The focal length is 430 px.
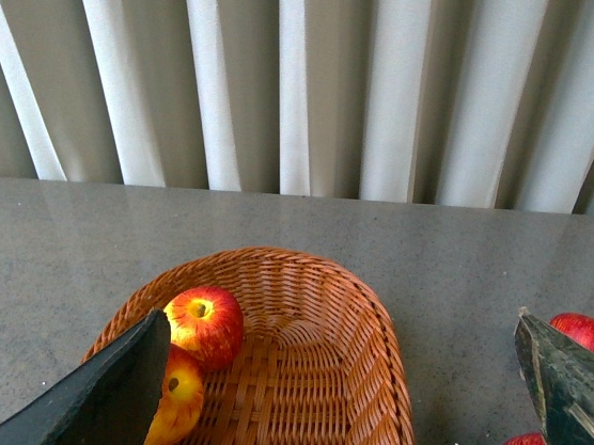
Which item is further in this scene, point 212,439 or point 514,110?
point 514,110

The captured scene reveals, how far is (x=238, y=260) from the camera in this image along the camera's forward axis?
431 millimetres

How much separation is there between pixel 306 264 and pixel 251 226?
21.3 cm

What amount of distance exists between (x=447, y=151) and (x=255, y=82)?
0.30m

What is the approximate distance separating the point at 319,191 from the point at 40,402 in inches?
24.43

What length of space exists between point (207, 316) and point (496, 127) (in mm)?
479

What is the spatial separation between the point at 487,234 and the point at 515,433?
0.33 m

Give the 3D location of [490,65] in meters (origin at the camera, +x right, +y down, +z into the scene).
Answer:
(0.253, -0.205, 0.556)

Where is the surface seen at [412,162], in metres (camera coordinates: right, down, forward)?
(0.173, -0.089, 0.637)

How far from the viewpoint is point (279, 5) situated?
586mm

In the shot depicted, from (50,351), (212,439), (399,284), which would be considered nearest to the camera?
(212,439)

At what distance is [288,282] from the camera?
0.43 meters

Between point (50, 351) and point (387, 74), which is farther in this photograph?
point (387, 74)

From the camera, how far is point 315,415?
32.9 centimetres

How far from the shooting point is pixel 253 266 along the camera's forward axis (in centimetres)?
43.3

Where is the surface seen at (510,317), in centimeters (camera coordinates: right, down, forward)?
(23.3, 10.4, 45.9)

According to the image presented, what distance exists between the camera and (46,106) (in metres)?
0.65

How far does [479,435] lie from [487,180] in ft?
1.35

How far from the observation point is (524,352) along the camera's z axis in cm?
9.5

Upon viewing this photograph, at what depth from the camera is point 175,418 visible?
278 millimetres

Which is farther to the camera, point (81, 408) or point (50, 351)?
point (50, 351)

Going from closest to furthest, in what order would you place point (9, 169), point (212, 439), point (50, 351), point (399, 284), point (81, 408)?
1. point (81, 408)
2. point (212, 439)
3. point (50, 351)
4. point (399, 284)
5. point (9, 169)

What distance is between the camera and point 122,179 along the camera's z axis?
762mm
